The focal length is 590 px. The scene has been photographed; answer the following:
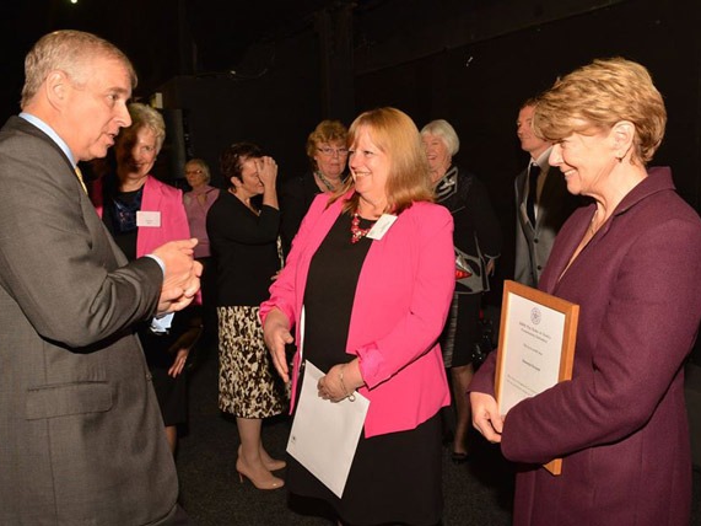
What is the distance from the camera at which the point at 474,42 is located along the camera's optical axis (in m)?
4.76

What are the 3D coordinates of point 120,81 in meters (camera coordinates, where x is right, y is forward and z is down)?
(-0.55, 1.42, -0.44)

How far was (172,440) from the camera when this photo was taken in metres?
2.98

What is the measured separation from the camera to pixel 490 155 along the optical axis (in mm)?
4767

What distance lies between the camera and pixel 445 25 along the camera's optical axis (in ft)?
16.8

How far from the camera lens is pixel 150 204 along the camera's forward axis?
8.25ft

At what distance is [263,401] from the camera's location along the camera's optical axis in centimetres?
314

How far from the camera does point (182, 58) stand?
8334 millimetres

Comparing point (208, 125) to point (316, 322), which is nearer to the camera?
point (316, 322)

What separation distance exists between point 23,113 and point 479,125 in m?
3.99

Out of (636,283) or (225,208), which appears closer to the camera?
(636,283)

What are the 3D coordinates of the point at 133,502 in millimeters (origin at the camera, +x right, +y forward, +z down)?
(-514, 1394, 564)

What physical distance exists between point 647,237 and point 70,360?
121 centimetres

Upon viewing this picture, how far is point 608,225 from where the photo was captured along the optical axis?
1289 mm

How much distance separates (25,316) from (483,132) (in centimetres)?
413

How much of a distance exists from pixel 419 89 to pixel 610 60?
430cm

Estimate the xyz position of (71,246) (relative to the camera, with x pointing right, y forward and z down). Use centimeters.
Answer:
(-56, 119, -3)

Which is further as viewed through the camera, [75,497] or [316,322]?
[316,322]

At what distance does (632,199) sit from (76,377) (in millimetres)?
1245

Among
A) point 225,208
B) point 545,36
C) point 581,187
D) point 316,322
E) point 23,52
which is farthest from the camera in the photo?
point 23,52

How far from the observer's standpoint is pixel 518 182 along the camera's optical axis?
311 centimetres

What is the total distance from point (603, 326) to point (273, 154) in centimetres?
653

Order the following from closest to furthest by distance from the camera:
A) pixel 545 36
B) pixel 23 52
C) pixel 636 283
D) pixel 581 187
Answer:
1. pixel 636 283
2. pixel 581 187
3. pixel 545 36
4. pixel 23 52
